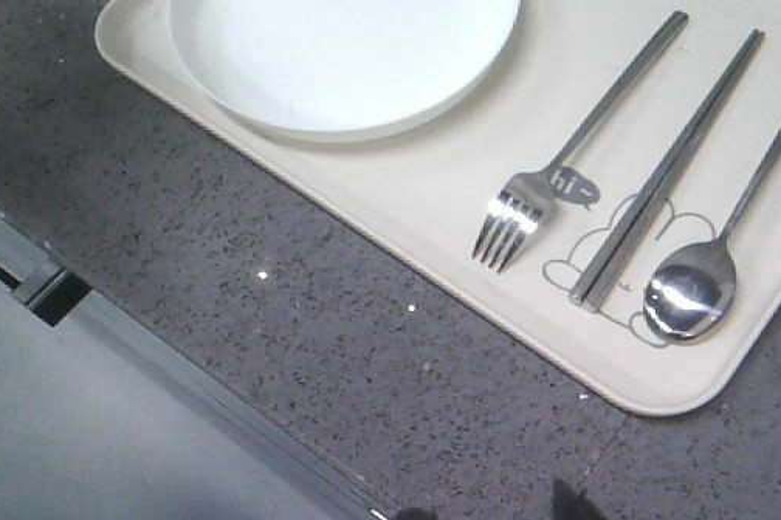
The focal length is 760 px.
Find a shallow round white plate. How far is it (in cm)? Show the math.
Position in the image: (307, 68)
Edge pixels: (189, 70), (487, 70)
Apparent size = 487 - 189 = 298 px
Physical size: about 15.4 cm
Distance from the camera = focal length * physical size / apparent size = 760 * 15.4 / 298 = 39.3 cm
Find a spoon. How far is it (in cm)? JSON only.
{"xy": [690, 293], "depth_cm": 34.6}
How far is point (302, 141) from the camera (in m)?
0.389
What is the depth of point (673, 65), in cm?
40.1
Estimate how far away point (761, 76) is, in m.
0.396
